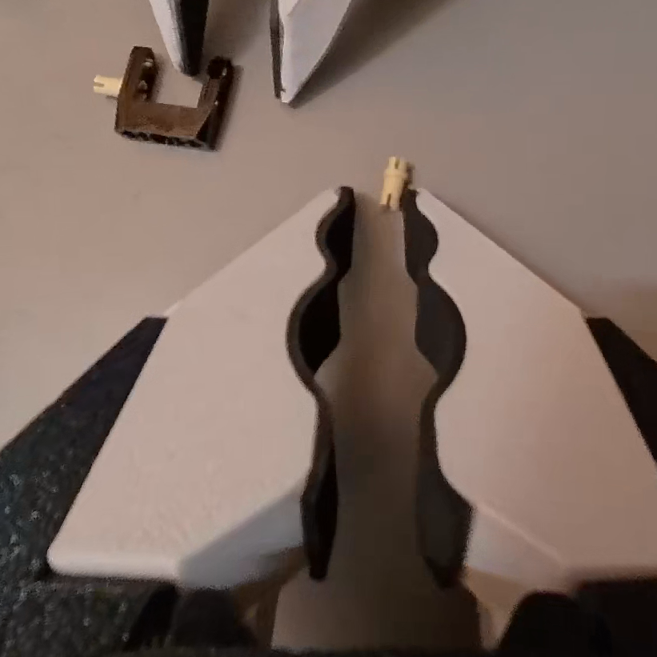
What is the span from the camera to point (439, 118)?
153 mm

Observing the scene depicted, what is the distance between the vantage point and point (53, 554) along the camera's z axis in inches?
2.75

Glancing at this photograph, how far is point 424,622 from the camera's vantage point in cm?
13.8

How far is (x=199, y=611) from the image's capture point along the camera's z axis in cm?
6.4

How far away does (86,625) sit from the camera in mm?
64

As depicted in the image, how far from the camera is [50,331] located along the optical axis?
6.24 inches

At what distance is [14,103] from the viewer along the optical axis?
6.65 inches

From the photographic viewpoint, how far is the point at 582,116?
149mm

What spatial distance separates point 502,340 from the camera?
0.091 m
